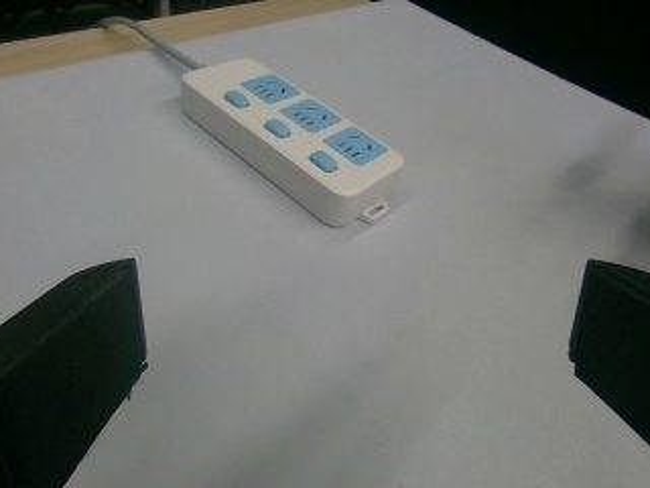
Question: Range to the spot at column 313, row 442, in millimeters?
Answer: around 189 mm

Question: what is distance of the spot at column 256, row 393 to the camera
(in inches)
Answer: around 8 in

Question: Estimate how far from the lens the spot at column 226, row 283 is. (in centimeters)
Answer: around 23 cm

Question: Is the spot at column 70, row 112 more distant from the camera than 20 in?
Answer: no

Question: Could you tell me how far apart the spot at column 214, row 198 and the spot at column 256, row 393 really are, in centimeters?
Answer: around 13 cm

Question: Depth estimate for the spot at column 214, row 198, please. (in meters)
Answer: around 0.28 m

